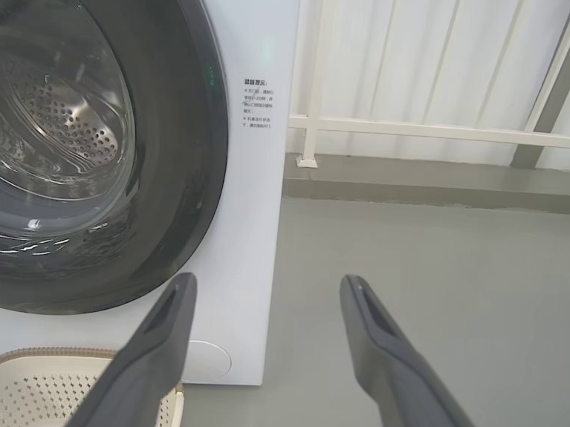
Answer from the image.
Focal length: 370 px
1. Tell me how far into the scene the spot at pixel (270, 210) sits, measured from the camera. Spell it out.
Forty-one centimetres.
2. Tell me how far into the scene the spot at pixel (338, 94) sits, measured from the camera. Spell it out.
One hundred twenty-one centimetres.
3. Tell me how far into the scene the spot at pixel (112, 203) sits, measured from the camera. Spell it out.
Thirty-nine centimetres.
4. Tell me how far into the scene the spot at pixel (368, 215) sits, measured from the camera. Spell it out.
One hundred nine centimetres.
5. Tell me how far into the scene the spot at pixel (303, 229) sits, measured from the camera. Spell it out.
One hundred centimetres.
